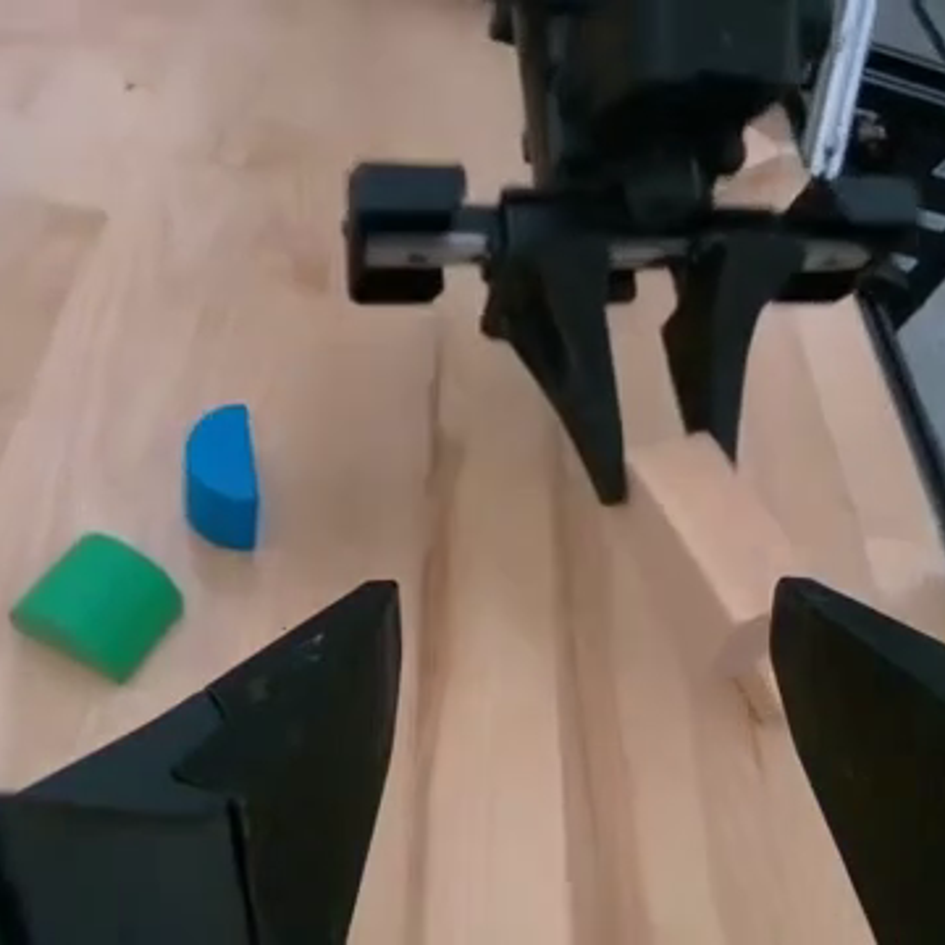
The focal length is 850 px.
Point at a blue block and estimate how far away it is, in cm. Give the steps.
Location: (224, 500)
Edge pixels: (221, 408), (221, 544)
Apparent span = 544 − 408 = 136 px
Physical span ≈ 4.3 cm
Distance from the camera = focal length × physical span / apparent span = 850 × 4.3 / 136 = 26.9 cm
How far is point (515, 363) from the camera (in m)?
0.361
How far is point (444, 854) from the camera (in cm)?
23.9
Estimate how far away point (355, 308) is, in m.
0.354
